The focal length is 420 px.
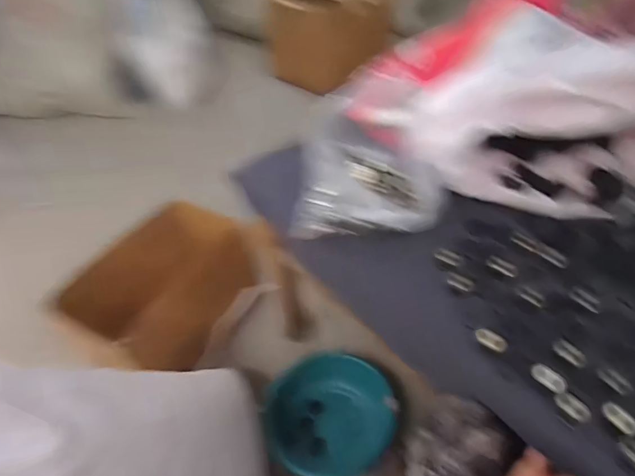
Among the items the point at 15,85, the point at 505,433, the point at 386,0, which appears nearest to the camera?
the point at 505,433

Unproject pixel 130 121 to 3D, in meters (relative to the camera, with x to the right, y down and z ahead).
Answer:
(-0.800, -0.495, 2.018)

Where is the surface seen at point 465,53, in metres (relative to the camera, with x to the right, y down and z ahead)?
(0.268, -0.325, 0.757)

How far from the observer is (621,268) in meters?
0.528

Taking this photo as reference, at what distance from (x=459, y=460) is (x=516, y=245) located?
0.967ft

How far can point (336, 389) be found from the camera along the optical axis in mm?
907

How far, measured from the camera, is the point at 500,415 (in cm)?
44.4

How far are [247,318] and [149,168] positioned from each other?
4.207 ft

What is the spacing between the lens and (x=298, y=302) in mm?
993

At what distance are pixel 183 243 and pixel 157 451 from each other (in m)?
0.623

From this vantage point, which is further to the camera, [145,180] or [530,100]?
[145,180]

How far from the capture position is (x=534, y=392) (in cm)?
41.9

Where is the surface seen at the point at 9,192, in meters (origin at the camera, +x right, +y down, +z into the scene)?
(-1.137, -0.154, 1.755)

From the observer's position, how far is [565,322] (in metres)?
0.479

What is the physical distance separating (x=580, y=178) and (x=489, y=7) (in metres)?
0.371

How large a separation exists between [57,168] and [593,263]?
6.475ft

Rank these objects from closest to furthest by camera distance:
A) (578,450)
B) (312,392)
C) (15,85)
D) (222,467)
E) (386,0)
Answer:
(578,450) < (222,467) < (312,392) < (15,85) < (386,0)

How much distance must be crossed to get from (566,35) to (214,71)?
1.745 meters

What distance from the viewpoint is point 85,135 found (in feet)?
6.356

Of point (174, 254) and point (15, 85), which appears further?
point (15, 85)

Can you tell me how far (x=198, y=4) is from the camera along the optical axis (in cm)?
224.6

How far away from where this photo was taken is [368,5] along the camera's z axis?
6.442 ft

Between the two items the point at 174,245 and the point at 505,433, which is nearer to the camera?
the point at 505,433
